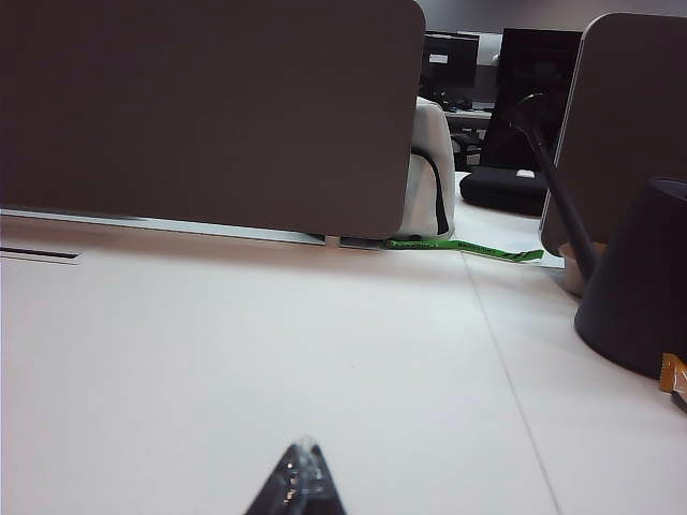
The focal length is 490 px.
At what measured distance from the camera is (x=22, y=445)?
328mm

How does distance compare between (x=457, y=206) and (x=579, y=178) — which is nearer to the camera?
(x=579, y=178)

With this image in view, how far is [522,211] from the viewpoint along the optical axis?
1016 mm

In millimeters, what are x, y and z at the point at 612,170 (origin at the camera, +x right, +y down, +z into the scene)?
(357, -117, 667)

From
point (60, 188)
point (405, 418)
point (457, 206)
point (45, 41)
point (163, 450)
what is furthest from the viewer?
point (457, 206)

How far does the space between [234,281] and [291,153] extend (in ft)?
0.665

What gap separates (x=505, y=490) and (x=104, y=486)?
0.256 m

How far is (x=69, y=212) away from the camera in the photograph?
77.7 centimetres

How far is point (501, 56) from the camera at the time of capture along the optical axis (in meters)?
3.032

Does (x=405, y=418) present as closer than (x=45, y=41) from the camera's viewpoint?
Yes

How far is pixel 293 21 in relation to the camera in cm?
61.7

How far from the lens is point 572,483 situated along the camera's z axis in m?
0.335

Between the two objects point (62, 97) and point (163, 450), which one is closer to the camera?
point (163, 450)

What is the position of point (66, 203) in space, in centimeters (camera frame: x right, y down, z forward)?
(-42.7, -7.9, 73.9)

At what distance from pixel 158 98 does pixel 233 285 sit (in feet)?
0.953

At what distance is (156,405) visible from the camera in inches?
14.86

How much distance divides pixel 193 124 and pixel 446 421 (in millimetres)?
516

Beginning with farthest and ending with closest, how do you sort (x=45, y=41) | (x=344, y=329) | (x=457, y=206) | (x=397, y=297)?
(x=457, y=206), (x=45, y=41), (x=397, y=297), (x=344, y=329)

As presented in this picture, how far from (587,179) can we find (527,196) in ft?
1.078

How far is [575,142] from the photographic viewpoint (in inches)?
26.20

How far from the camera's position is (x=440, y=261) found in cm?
71.3

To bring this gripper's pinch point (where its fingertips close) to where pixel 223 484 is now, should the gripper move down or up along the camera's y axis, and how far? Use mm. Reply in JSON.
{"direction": "down", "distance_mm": 108}

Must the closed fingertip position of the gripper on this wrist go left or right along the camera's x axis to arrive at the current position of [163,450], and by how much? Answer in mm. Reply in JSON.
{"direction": "left", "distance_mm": 118}

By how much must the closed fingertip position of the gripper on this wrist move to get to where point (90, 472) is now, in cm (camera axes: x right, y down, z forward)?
(-15.6, 10.1, 21.7)

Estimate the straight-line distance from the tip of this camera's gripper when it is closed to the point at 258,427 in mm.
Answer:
288

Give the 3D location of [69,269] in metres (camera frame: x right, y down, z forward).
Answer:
(-0.338, 0.017, 0.592)

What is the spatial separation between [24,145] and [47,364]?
1.449 feet
